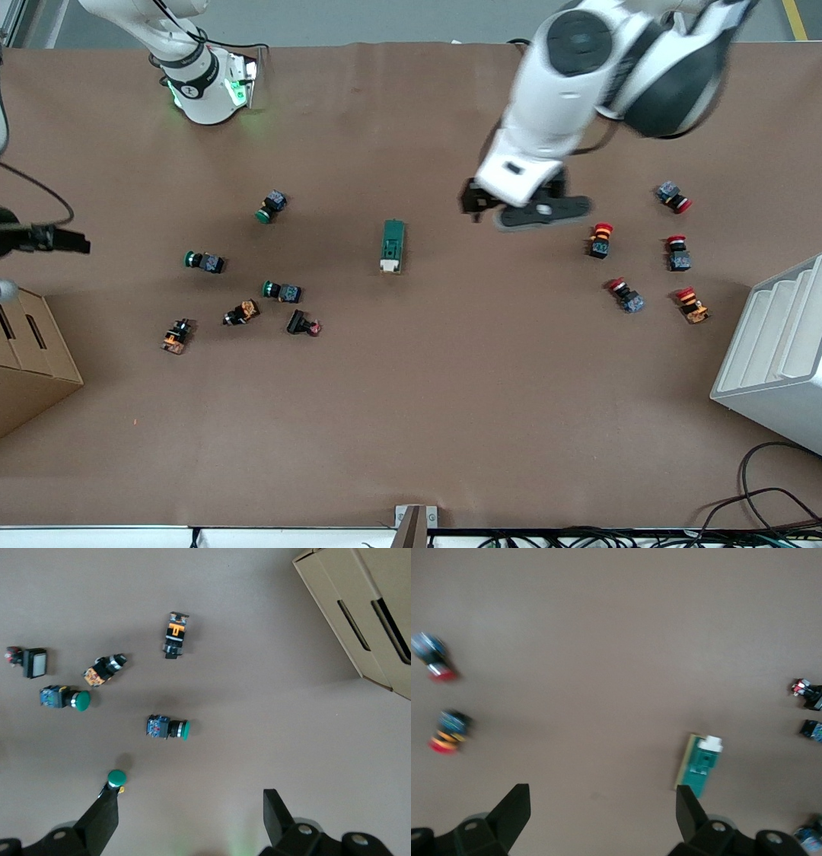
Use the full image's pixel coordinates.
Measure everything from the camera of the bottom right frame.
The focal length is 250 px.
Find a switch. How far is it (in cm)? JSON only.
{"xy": [699, 764], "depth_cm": 46.0}
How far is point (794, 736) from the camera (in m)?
0.51
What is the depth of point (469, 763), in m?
0.48
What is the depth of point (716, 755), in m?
0.46
